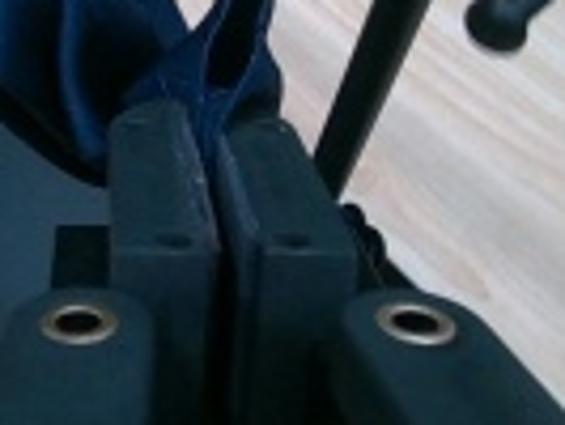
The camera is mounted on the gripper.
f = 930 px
**Question:** Where in the image do you see the dark blue cloth, and how far from the camera (in cm)?
**Answer:** <121, 27>, 13.8 cm

